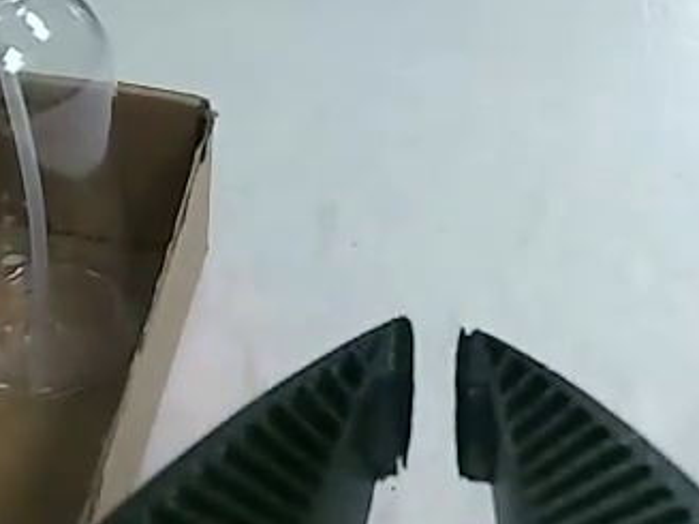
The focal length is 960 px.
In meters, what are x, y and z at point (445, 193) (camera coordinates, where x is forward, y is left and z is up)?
(0.292, -0.029, 0.021)

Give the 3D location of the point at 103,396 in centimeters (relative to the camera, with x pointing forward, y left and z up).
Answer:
(23.5, 5.6, -3.1)

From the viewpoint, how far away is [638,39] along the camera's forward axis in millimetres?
360

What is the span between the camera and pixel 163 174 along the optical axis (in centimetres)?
24.0

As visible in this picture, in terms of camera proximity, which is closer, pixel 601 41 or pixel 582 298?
pixel 582 298

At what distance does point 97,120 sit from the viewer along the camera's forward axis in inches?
7.51

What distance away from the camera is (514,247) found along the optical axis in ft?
0.918

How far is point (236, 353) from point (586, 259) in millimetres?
105

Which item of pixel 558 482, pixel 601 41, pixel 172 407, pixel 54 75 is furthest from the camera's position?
pixel 601 41

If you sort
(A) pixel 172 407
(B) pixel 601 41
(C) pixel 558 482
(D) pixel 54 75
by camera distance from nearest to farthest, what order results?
(C) pixel 558 482, (D) pixel 54 75, (A) pixel 172 407, (B) pixel 601 41

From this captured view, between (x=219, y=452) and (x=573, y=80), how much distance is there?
0.860 feet

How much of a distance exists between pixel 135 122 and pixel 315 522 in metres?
0.148

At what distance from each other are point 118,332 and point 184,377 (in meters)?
0.019

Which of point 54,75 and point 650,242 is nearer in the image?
point 54,75

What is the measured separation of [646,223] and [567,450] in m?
0.202

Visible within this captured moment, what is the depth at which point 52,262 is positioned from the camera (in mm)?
212

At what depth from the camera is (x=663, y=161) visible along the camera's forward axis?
0.313 meters

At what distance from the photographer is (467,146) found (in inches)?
12.13

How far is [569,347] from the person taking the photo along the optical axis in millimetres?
257

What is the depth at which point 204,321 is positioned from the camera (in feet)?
0.827

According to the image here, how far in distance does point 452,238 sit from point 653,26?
0.501 ft

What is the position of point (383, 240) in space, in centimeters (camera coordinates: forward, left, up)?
(27.7, -1.0, 0.6)
